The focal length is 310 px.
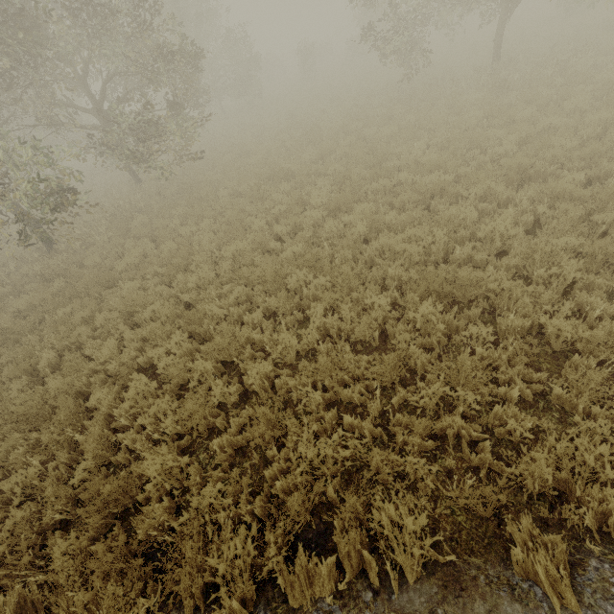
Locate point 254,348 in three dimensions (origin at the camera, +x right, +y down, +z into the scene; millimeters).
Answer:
(-1006, 803, 5906)

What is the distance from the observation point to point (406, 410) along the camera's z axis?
4312 millimetres

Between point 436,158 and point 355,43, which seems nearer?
point 436,158

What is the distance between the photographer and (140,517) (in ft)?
12.6

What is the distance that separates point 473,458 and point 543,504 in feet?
2.37

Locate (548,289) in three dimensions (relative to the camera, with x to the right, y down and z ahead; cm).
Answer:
(402, -30, 512)

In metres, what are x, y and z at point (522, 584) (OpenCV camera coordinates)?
(1.86, 2.40, 2.65)

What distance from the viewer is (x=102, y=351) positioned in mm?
6531

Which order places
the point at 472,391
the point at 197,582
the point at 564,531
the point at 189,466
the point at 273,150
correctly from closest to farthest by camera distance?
the point at 564,531 < the point at 197,582 < the point at 472,391 < the point at 189,466 < the point at 273,150

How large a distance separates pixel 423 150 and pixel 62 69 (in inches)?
509

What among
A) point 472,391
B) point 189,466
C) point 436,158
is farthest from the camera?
point 436,158

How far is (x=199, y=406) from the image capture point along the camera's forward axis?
5051mm

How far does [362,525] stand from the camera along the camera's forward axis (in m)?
3.47

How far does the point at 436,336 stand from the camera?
4848 millimetres

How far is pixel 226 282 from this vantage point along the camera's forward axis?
303 inches

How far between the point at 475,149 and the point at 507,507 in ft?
29.3

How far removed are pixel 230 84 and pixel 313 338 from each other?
26410 mm

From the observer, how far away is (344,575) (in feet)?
10.4

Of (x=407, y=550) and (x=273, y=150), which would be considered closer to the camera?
(x=407, y=550)

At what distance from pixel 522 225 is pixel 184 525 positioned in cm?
774

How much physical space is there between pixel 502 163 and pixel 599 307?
17.3ft

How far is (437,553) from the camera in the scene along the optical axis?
10.3 ft

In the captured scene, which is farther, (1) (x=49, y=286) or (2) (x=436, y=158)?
(1) (x=49, y=286)
